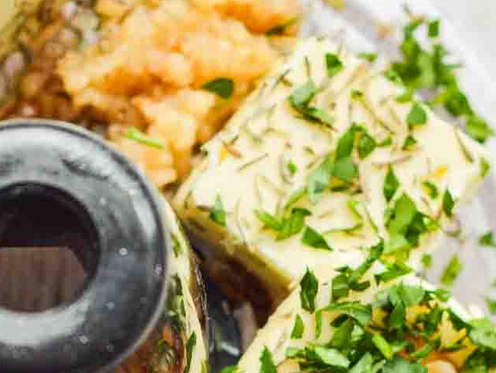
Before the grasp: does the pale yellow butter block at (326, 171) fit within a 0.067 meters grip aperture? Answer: Yes
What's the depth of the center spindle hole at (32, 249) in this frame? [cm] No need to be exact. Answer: 31 centimeters.
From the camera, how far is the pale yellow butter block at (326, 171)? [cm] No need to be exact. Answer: Roughly 31 centimeters.
